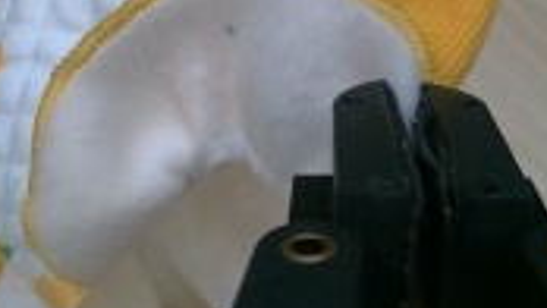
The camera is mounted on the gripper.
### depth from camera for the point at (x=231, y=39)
It's 99 mm away.

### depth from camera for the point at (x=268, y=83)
It's 97 mm away.

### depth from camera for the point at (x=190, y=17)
It's 100 mm away.

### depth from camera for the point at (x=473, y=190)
It's 73 mm away.

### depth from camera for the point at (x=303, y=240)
It's 73 mm away.

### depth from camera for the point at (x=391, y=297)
It's 77 mm away.

